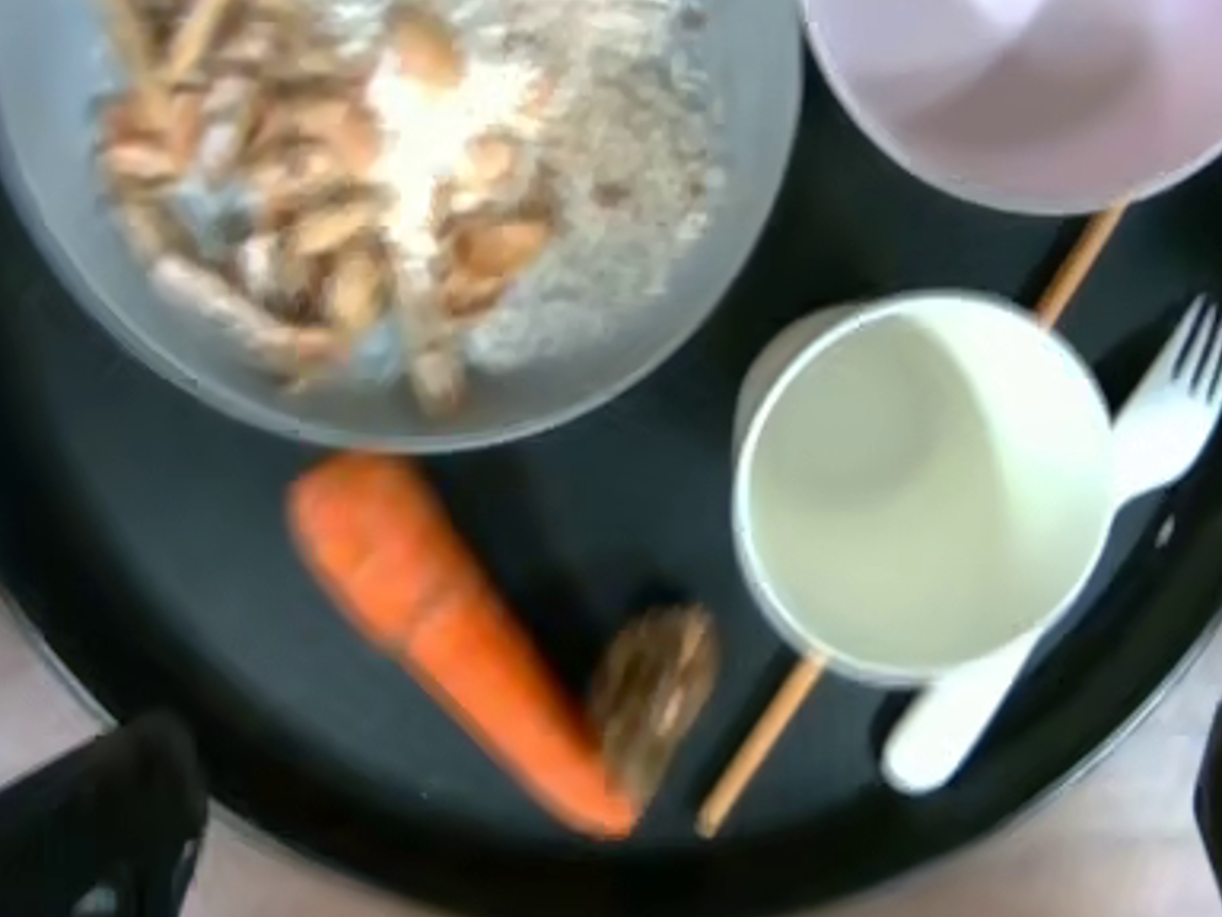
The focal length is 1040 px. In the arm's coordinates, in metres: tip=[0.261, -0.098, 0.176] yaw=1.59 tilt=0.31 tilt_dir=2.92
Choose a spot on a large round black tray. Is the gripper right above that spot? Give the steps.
Large round black tray: at (119, 571)
Going straight down, the gripper lands at: (653, 410)
Gap right in the picture: about -0.142 m
Gap up in the picture: about -0.043 m
Picture right, in the arm's axes = (cos(yaw), sin(yaw)) = (cos(1.59), sin(1.59)) = (-0.019, 1.000)
Picture up, in the arm's axes = (-sin(yaw), cos(yaw)) = (-1.000, -0.019)
Move = gap right * picture right + gap up * picture up = -0.142 * (-0.019, 1.000) + (-0.043) * (-1.000, -0.019) = (0.046, -0.141) m
New position = tip + move = (0.261, -0.098) + (0.046, -0.141) = (0.307, -0.239) m
Distance to move = sqrt(0.046^2 + (-0.141)^2) = 0.148 m
Lined up (within 0.02 m)? 0.148 >= 0.02, so no
